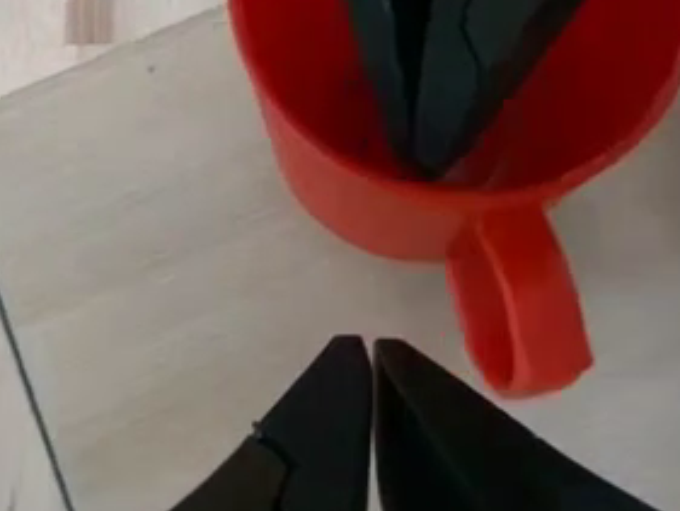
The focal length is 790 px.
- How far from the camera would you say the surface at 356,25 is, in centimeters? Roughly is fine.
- 13 cm
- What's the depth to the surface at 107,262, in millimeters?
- 225 mm
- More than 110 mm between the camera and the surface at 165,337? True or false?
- True
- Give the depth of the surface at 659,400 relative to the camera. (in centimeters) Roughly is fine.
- 22 cm
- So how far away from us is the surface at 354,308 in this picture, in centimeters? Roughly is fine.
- 22 cm
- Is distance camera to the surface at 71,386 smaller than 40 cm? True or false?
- True
